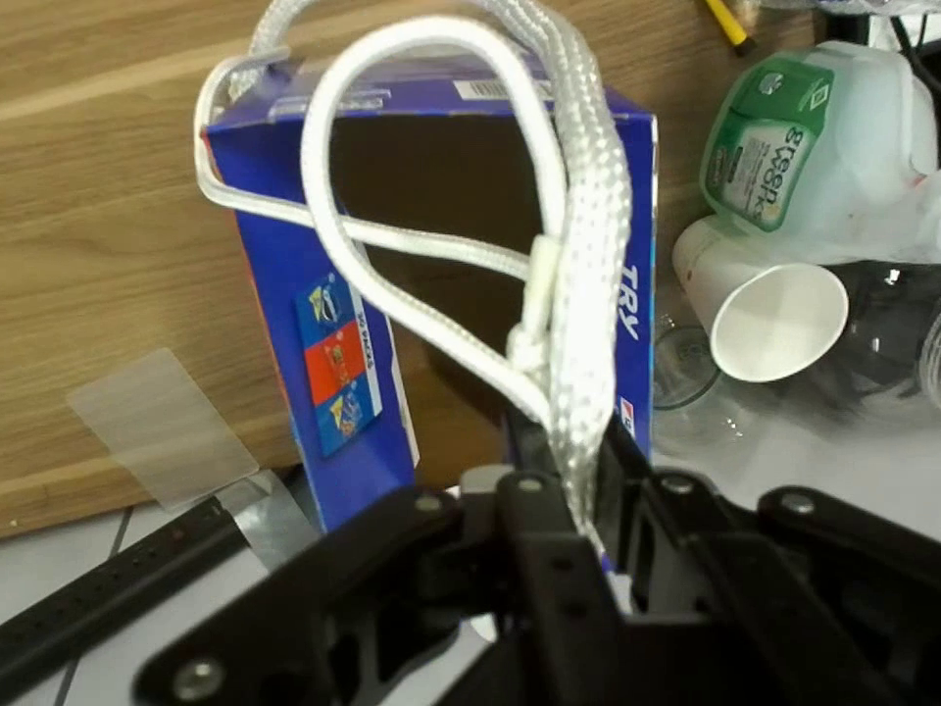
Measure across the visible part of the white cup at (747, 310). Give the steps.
Real size ≈ 8.0 cm
Opposite edges: (720, 368), (773, 256)
Size in pixels = √((773 − 720)² + (368 − 256)²) = 124 px
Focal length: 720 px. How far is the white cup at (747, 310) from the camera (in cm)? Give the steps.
Distance = focal length × real size ÷ size in pixels = 720 × 8.0 ÷ 124 = 46.5 cm
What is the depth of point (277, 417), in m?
0.589
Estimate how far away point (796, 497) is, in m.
0.124
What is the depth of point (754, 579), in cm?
9.6
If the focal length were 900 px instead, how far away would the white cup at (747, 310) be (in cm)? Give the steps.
Distance = focal length × real size ÷ size in pixels = 900 × 8.0 ÷ 124 = 58.1 cm
